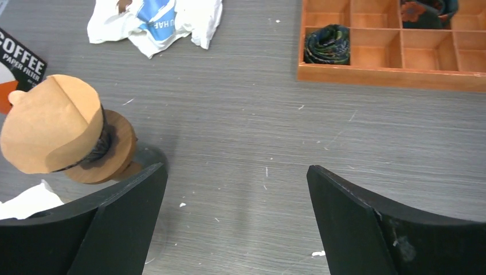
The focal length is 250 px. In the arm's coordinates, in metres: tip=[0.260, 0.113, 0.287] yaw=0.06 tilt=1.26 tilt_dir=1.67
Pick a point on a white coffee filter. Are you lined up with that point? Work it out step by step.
White coffee filter: pixel (25, 201)
Spot straight below the gripper: (258, 215)
Gap right in the picture ~ -0.187 m
Gap up in the picture ~ -0.009 m, after correcting for the viewing angle (in raw pixels, the point is above the landing spot)
Picture right, in the arm's axes = (cos(yaw), sin(yaw)) = (cos(0.06), sin(0.06)) = (0.998, 0.060)
Picture up, in the arm's axes = (-sin(yaw), cos(yaw)) = (-0.060, 0.998)
Move = gap right * picture right + gap up * picture up = -0.187 * (0.998, 0.060) + (-0.009) * (-0.060, 0.998) = (-0.186, -0.020) m
Goal = tip + move = (0.260, 0.113) + (-0.186, -0.020) = (0.074, 0.093) m
Distance to move = sqrt((-0.186)**2 + (-0.020)**2) = 0.187 m
Lined up (within 0.02 m)? 0.187 >= 0.02, so no
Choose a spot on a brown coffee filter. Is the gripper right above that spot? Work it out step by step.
Brown coffee filter: pixel (52, 129)
Spot straight below the gripper: (258, 215)
Gap right in the picture ~ -0.188 m
Gap up in the picture ~ 0.061 m
Picture right, in the arm's axes = (cos(yaw), sin(yaw)) = (cos(0.06), sin(0.06)) = (0.998, 0.060)
Picture up, in the arm's axes = (-sin(yaw), cos(yaw)) = (-0.060, 0.998)
Move = gap right * picture right + gap up * picture up = -0.188 * (0.998, 0.060) + 0.061 * (-0.060, 0.998) = (-0.191, 0.050) m
Goal = tip + move = (0.260, 0.113) + (-0.191, 0.050) = (0.069, 0.163) m
Distance to move = sqrt((-0.191)**2 + 0.050**2) = 0.197 m
Lined up (within 0.02 m)? 0.197 >= 0.02, so no
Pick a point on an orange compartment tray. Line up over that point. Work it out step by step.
Orange compartment tray: pixel (390, 77)
Spot straight below the gripper: (258, 215)
Gap right in the picture ~ 0.237 m
Gap up in the picture ~ 0.222 m
Picture right, in the arm's axes = (cos(yaw), sin(yaw)) = (cos(0.06), sin(0.06)) = (0.998, 0.060)
Picture up, in the arm's axes = (-sin(yaw), cos(yaw)) = (-0.060, 0.998)
Move = gap right * picture right + gap up * picture up = 0.237 * (0.998, 0.060) + 0.222 * (-0.060, 0.998) = (0.223, 0.236) m
Goal = tip + move = (0.260, 0.113) + (0.223, 0.236) = (0.483, 0.349) m
Distance to move = sqrt(0.223**2 + 0.236**2) = 0.325 m
Lined up to begin with (within 0.02 m)? 0.325 >= 0.02, so no
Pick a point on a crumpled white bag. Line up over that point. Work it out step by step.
Crumpled white bag: pixel (155, 23)
Spot straight below the gripper: (258, 215)
Gap right in the picture ~ -0.189 m
Gap up in the picture ~ 0.357 m
Picture right, in the arm's axes = (cos(yaw), sin(yaw)) = (cos(0.06), sin(0.06)) = (0.998, 0.060)
Picture up, in the arm's axes = (-sin(yaw), cos(yaw)) = (-0.060, 0.998)
Move = gap right * picture right + gap up * picture up = -0.189 * (0.998, 0.060) + 0.357 * (-0.060, 0.998) = (-0.210, 0.345) m
Goal = tip + move = (0.260, 0.113) + (-0.210, 0.345) = (0.050, 0.458) m
Distance to move = sqrt((-0.210)**2 + 0.345**2) = 0.404 m
Lined up to begin with (within 0.02 m)? 0.404 >= 0.02, so no
